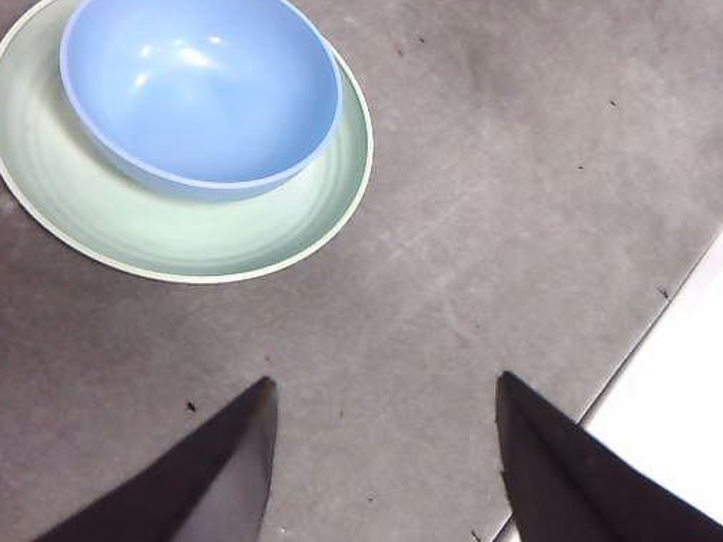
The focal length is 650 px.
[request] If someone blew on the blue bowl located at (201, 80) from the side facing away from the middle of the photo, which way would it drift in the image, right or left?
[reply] right
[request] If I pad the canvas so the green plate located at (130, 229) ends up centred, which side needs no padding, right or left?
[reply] right
